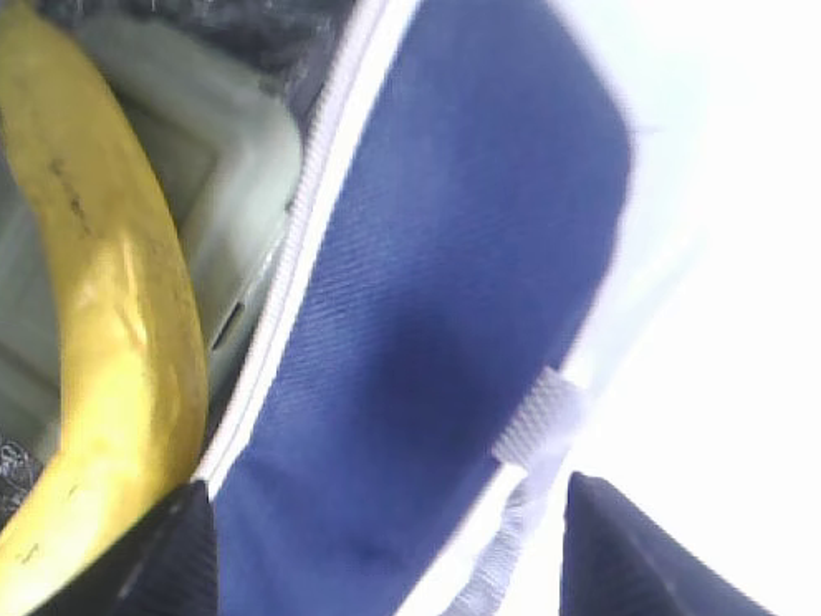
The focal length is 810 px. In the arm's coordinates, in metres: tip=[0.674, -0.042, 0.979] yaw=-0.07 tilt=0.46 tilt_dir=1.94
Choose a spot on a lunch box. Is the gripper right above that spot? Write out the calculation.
Lunch box: at (201, 174)
Spot straight below the gripper: (480, 428)
Offset right in the picture ≈ -0.086 m
Offset up in the picture ≈ 0.087 m
Picture right, in the arm's axes = (cos(yaw), sin(yaw)) = (cos(-0.07), sin(-0.07)) = (0.998, -0.070)
Picture up, in the arm's axes = (-sin(yaw), cos(yaw)) = (0.070, 0.998)
Move = offset right · picture right + offset up · picture up = -0.086 · (0.998, -0.070) + 0.087 · (0.070, 0.998) = (-0.080, 0.093) m
Target = tip + move = (0.674, -0.042) + (-0.080, 0.093) = (0.594, 0.051) m
Length of the move = √((-0.080)² + 0.093²) = 0.123 m
Lined up (within 0.02 m)? 0.123 ≥ 0.02, so no
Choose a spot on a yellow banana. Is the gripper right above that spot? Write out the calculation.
Yellow banana: at (108, 332)
Spot straight below the gripper: (480, 428)
Offset right in the picture ≈ -0.095 m
Offset up in the picture ≈ 0.035 m
Picture right, in the arm's axes = (cos(yaw), sin(yaw)) = (cos(-0.07), sin(-0.07)) = (0.998, -0.070)
Picture up, in the arm's axes = (-sin(yaw), cos(yaw)) = (0.070, 0.998)
Move = offset right · picture right + offset up · picture up = -0.095 · (0.998, -0.070) + 0.035 · (0.070, 0.998) = (-0.092, 0.042) m
Target = tip + move = (0.674, -0.042) + (-0.092, 0.042) = (0.582, 0.000) m
Length of the move = √((-0.092)² + 0.042²) = 0.101 m
Lined up (within 0.02 m)? 0.101 ≥ 0.02, so no
